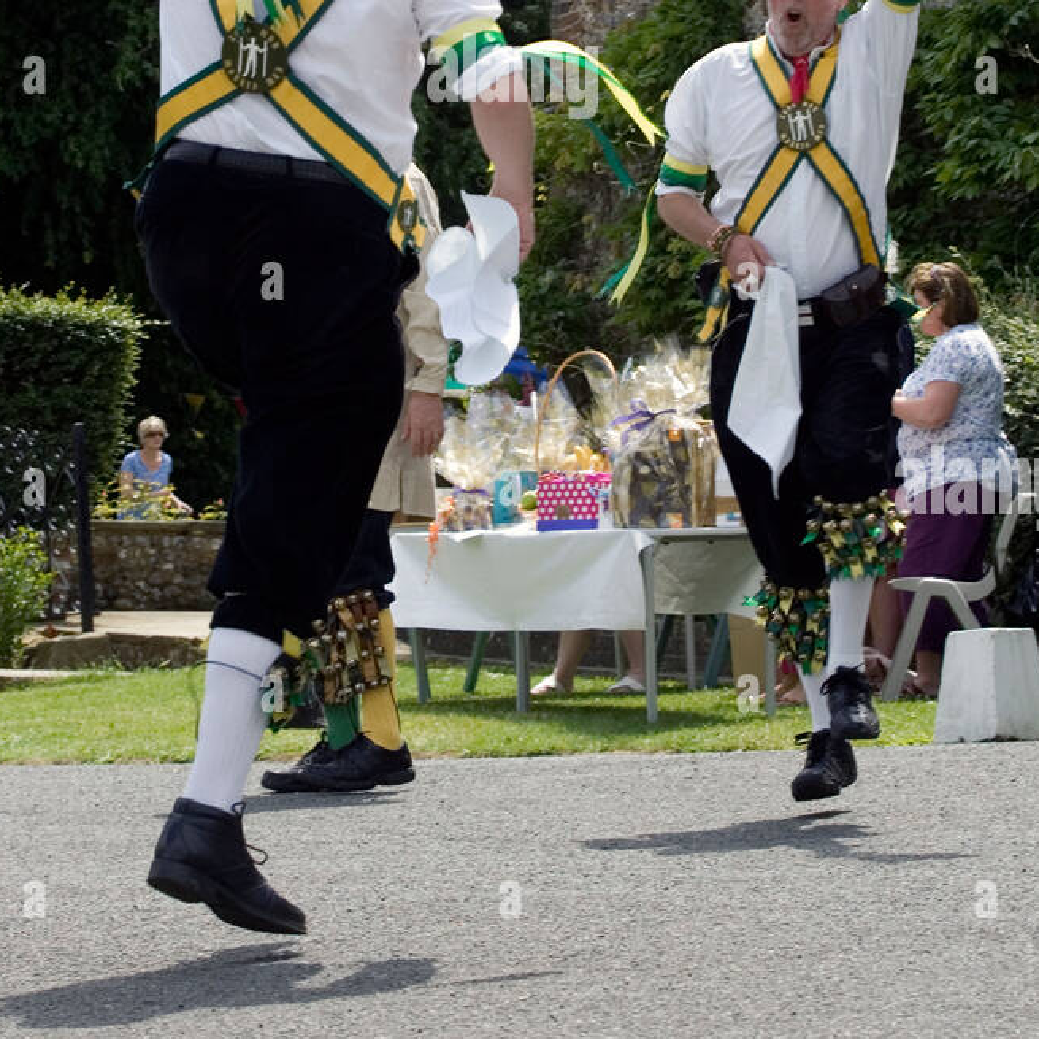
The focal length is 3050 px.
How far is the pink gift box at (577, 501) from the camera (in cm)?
1118.0
